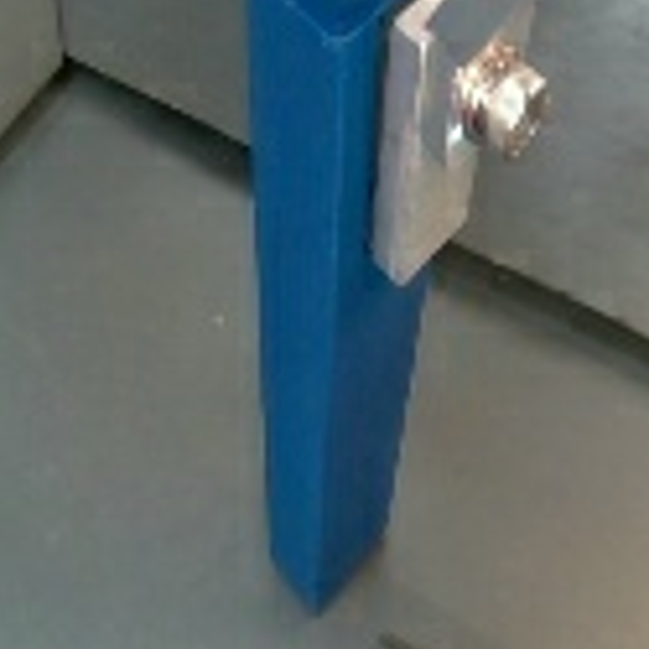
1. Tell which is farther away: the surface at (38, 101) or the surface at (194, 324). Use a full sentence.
Given the surface at (38, 101) and the surface at (194, 324), the farther one from the lens is the surface at (38, 101).
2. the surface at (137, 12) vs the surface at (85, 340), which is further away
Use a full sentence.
Of the two, the surface at (137, 12) and the surface at (85, 340), the farther is the surface at (137, 12).
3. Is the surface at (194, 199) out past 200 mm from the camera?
Yes.
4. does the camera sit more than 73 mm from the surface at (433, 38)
Yes.
